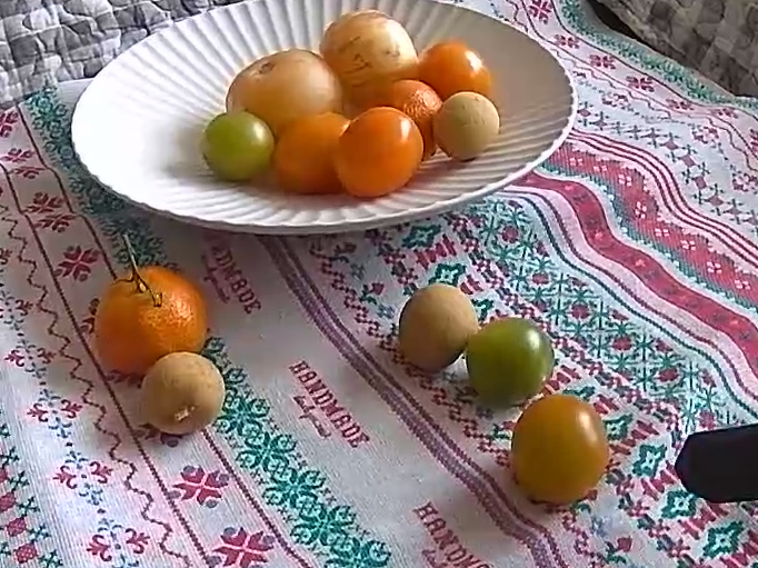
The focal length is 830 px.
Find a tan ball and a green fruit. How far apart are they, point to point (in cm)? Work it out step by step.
Tan ball: at (181, 392), depth ≈ 25.1 cm
Green fruit: at (509, 362), depth ≈ 24.8 cm
Difference across the image ≈ 10.1 cm
Depth difference = 25.1 - 24.8 = 0.3 cm
Total distance = √(difference across the image² + depth difference²) = √(10.1² + 0.3²) = 10.1 cm
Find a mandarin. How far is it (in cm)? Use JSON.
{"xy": [151, 320], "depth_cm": 26.3}
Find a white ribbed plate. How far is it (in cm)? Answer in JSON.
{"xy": [142, 139], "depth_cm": 33.9}
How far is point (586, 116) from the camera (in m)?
0.37
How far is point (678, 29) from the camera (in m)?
0.42
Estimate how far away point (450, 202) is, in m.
0.26
